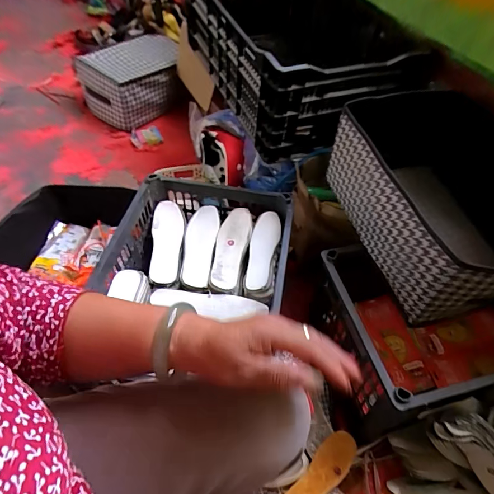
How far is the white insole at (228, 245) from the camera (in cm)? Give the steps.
Endpoints: (240, 207), (222, 292)
Physical span ~ 19.2 cm
Apparent span = sqrt((240 - 222)**2 + (292 - 207)**2) = 87 px
Focal length ~ 360 px
Distance from the camera = focal length * physical span / apparent span = 360 * 19.2 / 87 = 79.4 cm
